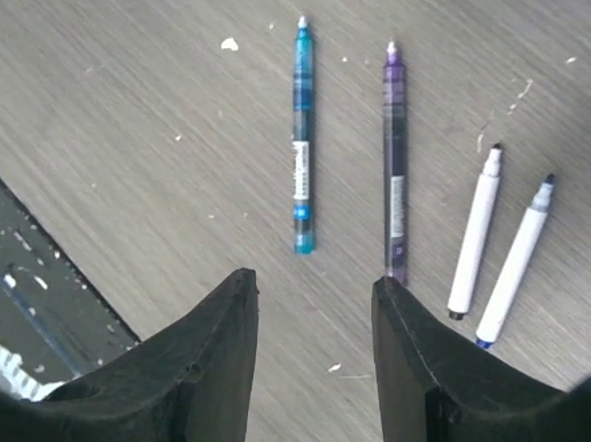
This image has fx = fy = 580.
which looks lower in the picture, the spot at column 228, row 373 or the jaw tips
the spot at column 228, row 373
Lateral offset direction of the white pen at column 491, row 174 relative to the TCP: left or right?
right
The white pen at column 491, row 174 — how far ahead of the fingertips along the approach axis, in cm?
9.9 cm
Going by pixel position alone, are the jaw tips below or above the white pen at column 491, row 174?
below
